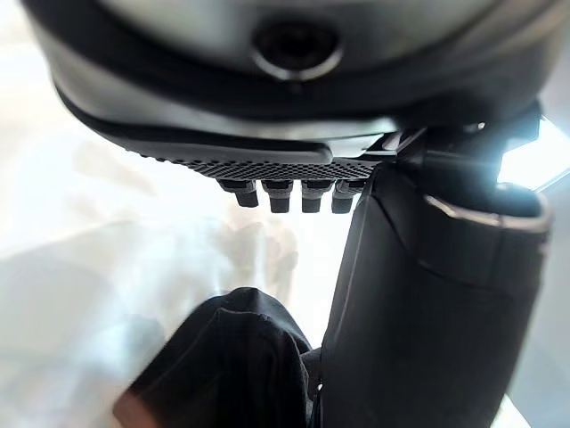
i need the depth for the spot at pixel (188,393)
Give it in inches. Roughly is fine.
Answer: The range from the camera to the spot at pixel (188,393) is 3 inches.
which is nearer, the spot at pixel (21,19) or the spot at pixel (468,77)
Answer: The nearer to the camera, of the spot at pixel (21,19) and the spot at pixel (468,77), is the spot at pixel (468,77).
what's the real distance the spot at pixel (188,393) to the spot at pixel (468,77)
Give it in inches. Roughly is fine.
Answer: distance from the spot at pixel (188,393) to the spot at pixel (468,77) is roughly 4 inches
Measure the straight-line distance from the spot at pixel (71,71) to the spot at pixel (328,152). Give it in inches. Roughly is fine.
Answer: Between the spot at pixel (71,71) and the spot at pixel (328,152), the distance is 2 inches.
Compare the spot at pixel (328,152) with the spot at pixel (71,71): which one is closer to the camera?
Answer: Of the spot at pixel (328,152) and the spot at pixel (71,71), the one in front from the camera's view is the spot at pixel (71,71).
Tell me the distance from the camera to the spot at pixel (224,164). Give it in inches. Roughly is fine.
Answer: Along the camera's viewing axis, the spot at pixel (224,164) is 3 inches out.
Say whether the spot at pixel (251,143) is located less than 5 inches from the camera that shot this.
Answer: Yes
